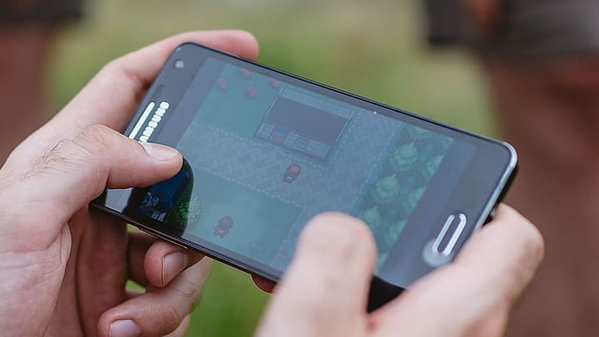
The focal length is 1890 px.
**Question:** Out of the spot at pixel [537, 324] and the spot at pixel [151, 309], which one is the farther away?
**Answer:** the spot at pixel [537, 324]

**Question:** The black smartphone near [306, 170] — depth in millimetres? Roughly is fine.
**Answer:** 617 mm

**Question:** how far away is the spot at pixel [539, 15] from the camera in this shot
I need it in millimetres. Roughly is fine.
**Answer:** 776 mm

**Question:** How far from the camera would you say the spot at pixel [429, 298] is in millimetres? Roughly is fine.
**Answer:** 526 mm

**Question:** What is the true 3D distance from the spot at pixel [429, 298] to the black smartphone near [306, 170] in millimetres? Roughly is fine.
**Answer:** 103 mm

